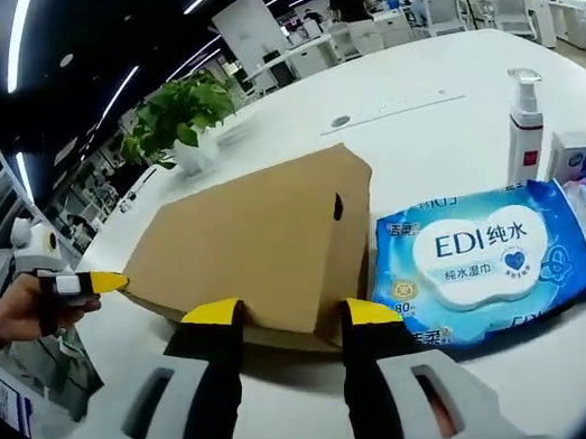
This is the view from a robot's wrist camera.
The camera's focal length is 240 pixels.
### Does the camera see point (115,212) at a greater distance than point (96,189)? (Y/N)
N

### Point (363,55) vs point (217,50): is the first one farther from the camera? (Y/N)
N

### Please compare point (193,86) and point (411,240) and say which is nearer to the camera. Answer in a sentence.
Of point (411,240) and point (193,86), the one nearer the lens is point (411,240).

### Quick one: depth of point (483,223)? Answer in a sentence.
The camera is separated from point (483,223) by 13 centimetres.

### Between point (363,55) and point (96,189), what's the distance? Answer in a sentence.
The Euclidean distance from point (363,55) to point (96,189) measures 602 centimetres.

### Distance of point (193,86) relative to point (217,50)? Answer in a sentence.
Taking depth into account, point (217,50) and point (193,86) are 570 centimetres apart.

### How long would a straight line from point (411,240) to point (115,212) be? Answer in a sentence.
The distance from point (411,240) to point (115,212) is 161 centimetres.

